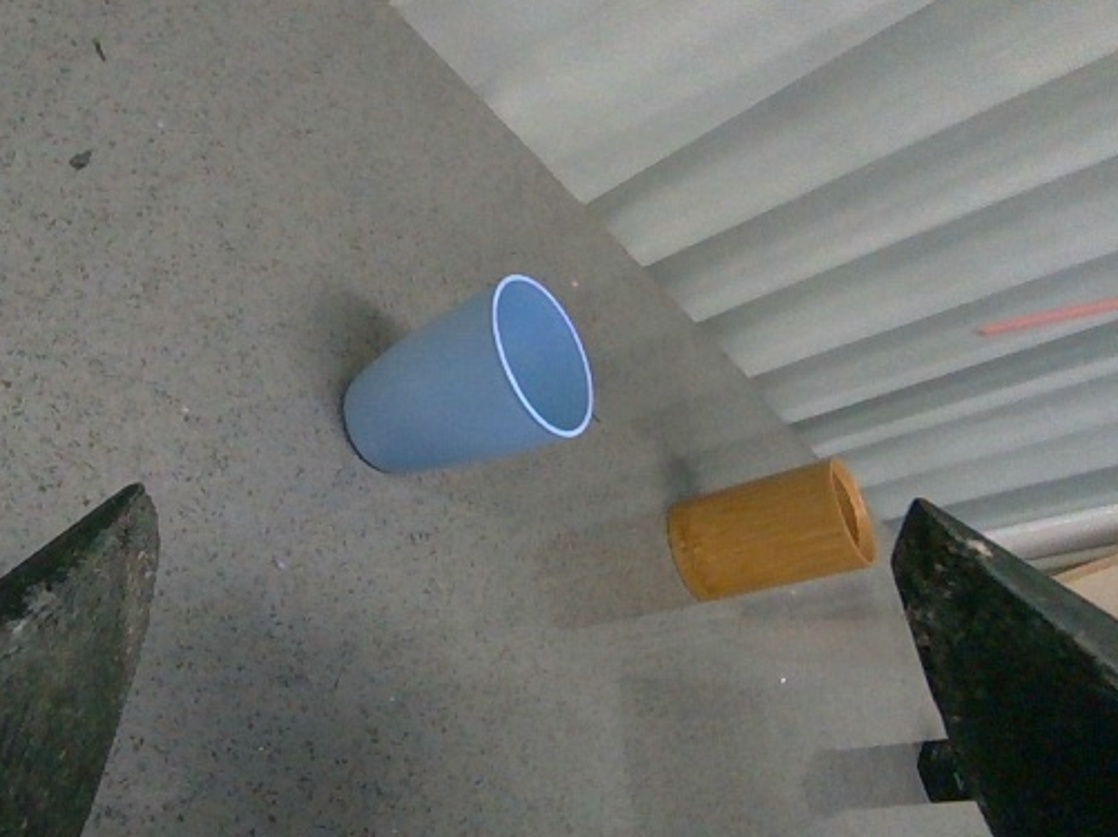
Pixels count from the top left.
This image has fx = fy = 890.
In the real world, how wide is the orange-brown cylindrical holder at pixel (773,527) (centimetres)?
approximately 7.6 centimetres

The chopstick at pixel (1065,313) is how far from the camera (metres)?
approximately 0.861 metres

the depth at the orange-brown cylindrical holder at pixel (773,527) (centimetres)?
approximately 62.8 centimetres

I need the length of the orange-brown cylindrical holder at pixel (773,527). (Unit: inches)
approximately 5.7 inches

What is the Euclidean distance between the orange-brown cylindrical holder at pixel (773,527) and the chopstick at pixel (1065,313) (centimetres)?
approximately 47.2 centimetres

